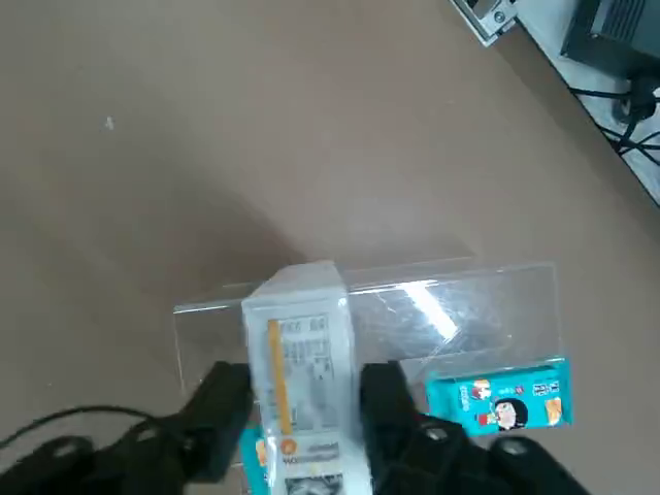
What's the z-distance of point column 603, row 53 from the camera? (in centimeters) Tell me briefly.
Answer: 41.2 centimetres or so.
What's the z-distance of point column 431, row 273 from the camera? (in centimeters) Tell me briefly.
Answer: Looks like 43.4 centimetres.
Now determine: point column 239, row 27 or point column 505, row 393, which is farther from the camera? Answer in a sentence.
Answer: My answer is point column 239, row 27.
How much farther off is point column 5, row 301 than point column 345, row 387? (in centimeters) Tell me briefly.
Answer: 29.4 centimetres, approximately.
